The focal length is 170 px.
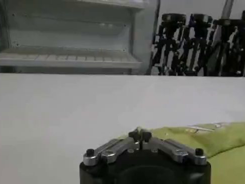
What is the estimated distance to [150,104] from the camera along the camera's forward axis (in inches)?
16.53

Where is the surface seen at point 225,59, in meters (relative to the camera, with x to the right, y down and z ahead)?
(0.885, -0.280, 1.368)

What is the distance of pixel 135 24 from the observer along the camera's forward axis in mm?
1292

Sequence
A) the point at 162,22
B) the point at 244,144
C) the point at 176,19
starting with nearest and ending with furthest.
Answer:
1. the point at 244,144
2. the point at 176,19
3. the point at 162,22

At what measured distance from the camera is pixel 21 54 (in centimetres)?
104.6

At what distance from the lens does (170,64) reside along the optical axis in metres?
1.23

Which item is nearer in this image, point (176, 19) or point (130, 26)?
point (176, 19)

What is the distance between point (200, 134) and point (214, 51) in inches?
56.63

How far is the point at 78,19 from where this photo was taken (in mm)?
1247

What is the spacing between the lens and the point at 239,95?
527 mm

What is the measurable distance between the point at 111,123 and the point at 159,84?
29.5 centimetres

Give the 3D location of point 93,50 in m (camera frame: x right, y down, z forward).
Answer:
(-0.225, -0.322, 1.305)

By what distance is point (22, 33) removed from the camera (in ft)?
3.98

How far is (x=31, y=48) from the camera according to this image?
3.964 ft

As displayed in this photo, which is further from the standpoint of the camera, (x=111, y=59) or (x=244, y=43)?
(x=244, y=43)

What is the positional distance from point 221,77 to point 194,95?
0.31 meters

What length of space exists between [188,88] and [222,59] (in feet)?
3.41

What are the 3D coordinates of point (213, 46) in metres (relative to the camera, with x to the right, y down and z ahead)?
(0.831, -0.415, 1.460)

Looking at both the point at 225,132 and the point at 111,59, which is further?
the point at 111,59

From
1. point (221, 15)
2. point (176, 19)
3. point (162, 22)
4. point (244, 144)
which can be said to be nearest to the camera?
point (244, 144)

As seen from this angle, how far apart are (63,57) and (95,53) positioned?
24.9 cm

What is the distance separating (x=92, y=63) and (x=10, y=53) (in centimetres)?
50.7

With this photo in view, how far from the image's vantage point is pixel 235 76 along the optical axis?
1.32 m
